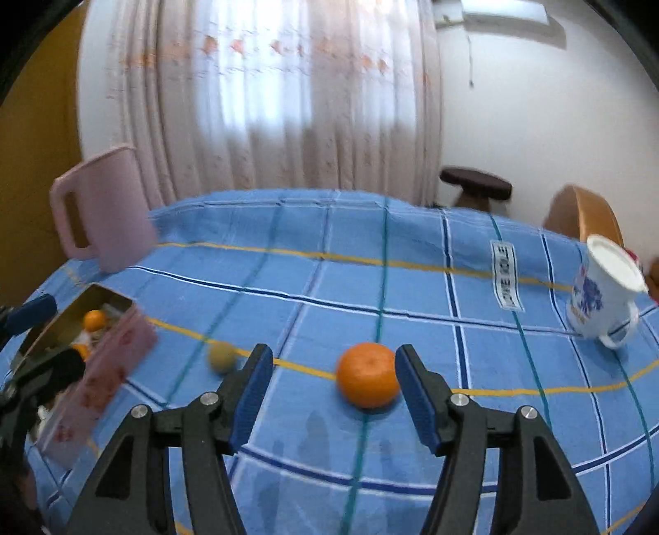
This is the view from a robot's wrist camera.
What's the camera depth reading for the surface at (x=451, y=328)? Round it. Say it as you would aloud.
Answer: twenty-two centimetres
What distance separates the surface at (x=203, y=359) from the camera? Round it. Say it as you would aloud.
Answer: twenty centimetres
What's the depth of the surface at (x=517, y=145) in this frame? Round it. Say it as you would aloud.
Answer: one hundred forty-eight centimetres
